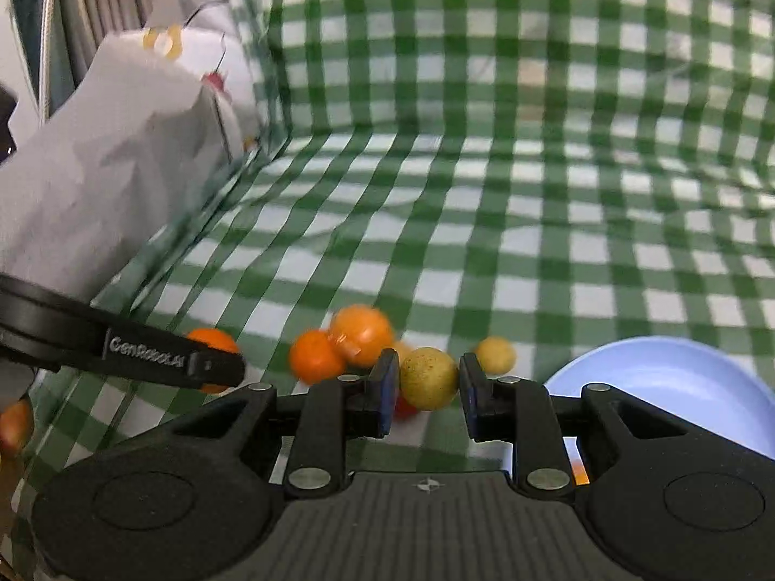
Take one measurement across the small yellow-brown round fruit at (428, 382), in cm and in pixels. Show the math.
True span ≈ 2.2 cm
Opposite edges: (428, 347), (428, 410)
Span in pixels = 410 - 347 = 63 px
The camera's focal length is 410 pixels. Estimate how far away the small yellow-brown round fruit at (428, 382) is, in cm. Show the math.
Depth = focal length × true span / span in pixels = 410 × 2.2 / 63 = 14.3 cm
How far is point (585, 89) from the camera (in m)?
0.437
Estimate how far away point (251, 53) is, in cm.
44.4
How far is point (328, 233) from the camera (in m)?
0.373
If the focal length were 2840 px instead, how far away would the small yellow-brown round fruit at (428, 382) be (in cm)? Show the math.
Depth = focal length × true span / span in pixels = 2840 × 2.2 / 63 = 99.2 cm
